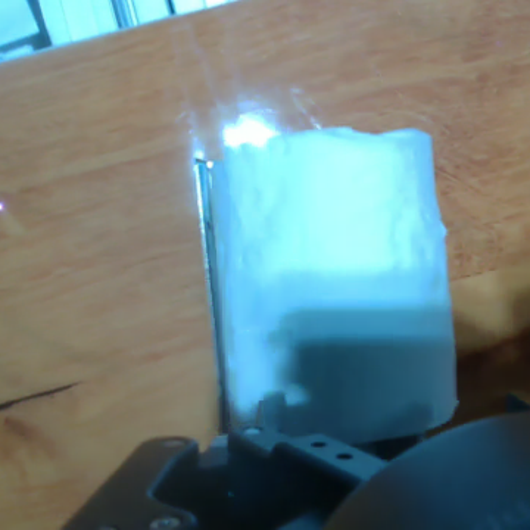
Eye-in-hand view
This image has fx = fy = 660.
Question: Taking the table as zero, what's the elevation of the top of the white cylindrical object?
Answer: 4.5in

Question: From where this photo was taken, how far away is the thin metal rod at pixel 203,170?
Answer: 13.3in

